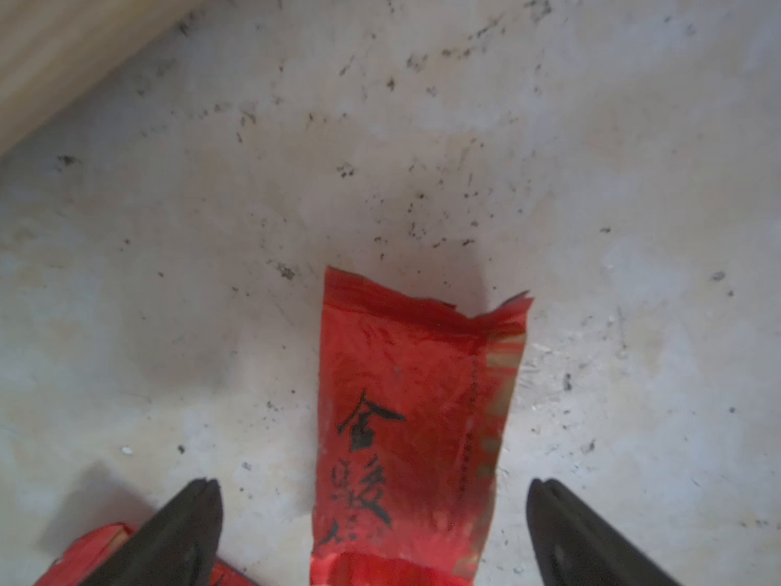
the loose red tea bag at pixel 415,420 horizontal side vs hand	right
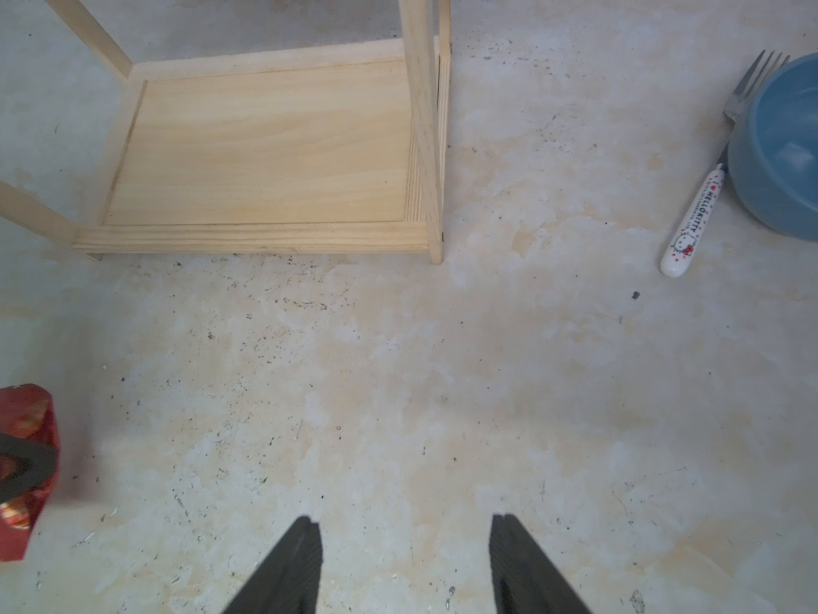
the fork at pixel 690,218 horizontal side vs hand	right
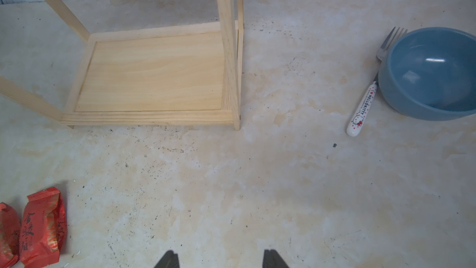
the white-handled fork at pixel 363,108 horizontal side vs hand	right
